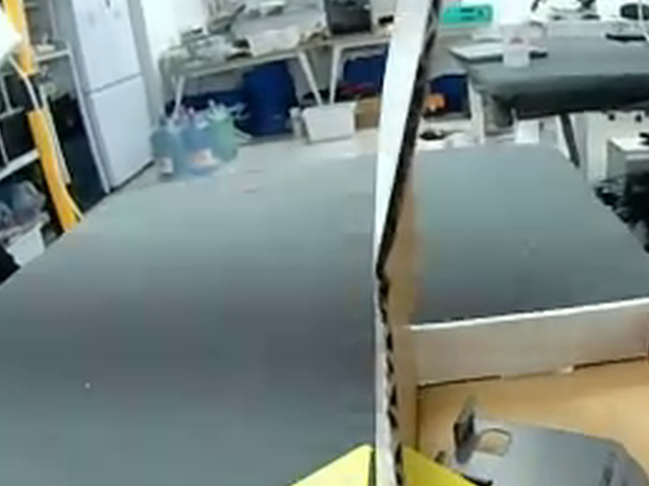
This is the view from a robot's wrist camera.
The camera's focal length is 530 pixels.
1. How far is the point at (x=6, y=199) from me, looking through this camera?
~2933 mm
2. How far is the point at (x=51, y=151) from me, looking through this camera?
~1039 mm
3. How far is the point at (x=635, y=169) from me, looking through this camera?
~1760 mm
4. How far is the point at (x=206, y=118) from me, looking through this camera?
~3850 mm
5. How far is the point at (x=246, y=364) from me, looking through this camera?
~337 mm
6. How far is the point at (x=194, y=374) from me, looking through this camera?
~338 mm
